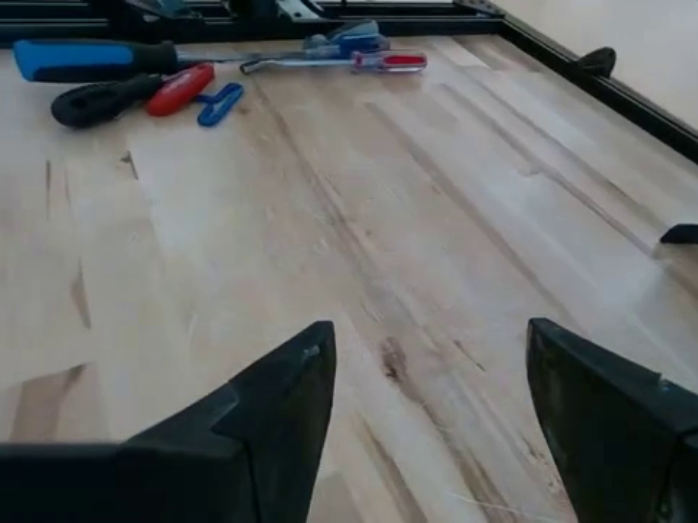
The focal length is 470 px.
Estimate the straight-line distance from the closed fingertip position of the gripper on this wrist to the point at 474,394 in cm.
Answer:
16.7

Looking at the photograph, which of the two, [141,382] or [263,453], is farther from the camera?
[141,382]

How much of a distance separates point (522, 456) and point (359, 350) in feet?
0.335

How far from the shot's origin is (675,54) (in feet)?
2.478

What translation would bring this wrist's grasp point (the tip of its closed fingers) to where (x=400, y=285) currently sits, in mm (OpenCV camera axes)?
(14, -2, 202)

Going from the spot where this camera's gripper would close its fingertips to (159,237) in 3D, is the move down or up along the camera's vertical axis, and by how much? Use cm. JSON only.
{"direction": "up", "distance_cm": 3.3}

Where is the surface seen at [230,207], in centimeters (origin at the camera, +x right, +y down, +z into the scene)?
(-8.3, -3.9, 34.5)

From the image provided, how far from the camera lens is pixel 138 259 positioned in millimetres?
302

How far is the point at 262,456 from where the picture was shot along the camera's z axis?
0.201ft

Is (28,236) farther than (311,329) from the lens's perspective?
Yes

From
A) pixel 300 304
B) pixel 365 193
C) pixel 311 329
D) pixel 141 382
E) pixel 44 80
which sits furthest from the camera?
pixel 44 80

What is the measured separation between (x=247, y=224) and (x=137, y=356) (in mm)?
117

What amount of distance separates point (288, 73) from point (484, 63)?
0.265m

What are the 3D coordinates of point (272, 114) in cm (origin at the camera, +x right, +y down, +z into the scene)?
(-7.0, -13.7, 44.5)

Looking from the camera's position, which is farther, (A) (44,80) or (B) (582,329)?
(A) (44,80)

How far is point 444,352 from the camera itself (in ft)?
0.902

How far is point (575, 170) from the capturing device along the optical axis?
1.436 feet

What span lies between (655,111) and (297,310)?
0.507 metres

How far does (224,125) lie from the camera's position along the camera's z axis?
16.57 inches

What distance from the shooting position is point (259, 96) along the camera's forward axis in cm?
46.4

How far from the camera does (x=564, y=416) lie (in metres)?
0.087

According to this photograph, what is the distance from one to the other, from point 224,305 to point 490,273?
0.178m

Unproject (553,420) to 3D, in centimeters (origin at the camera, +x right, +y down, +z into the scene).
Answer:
(4.1, 3.2, 9.2)

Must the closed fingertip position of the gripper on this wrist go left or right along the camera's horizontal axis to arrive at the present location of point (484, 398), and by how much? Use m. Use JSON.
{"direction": "right", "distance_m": 0.055}

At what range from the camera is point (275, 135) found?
1.375ft

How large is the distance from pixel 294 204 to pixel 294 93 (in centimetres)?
17.5

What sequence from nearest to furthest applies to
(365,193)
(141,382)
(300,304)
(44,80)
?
(141,382) < (300,304) < (365,193) < (44,80)
